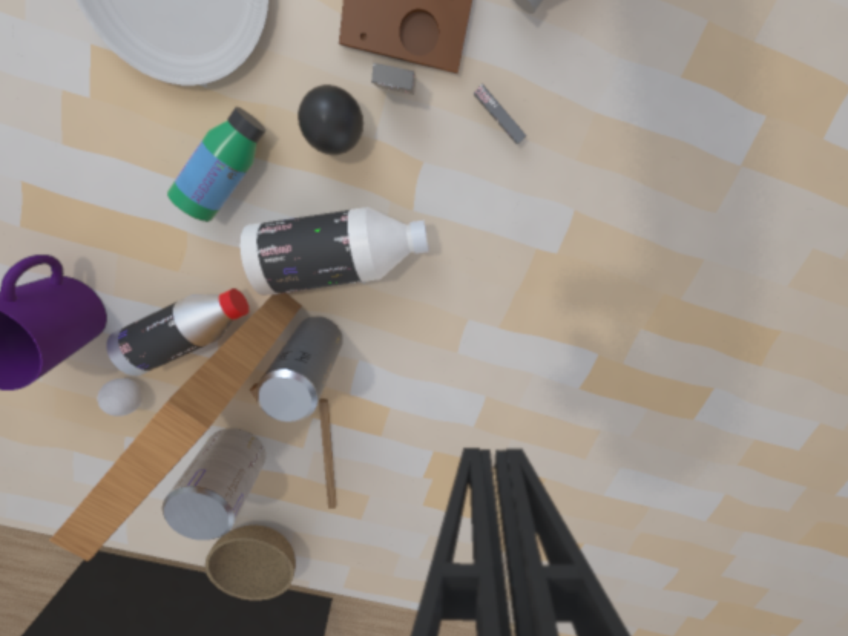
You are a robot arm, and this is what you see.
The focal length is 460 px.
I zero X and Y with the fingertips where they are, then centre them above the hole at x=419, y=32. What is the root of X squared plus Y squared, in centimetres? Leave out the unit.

14.1

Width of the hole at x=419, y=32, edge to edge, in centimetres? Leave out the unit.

3.4

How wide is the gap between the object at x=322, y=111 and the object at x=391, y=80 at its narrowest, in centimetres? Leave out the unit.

2.0

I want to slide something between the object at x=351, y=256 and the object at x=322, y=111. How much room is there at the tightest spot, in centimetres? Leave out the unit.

4.8

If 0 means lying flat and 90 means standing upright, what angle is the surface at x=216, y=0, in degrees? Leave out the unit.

0

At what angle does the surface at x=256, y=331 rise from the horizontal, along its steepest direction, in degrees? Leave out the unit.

90

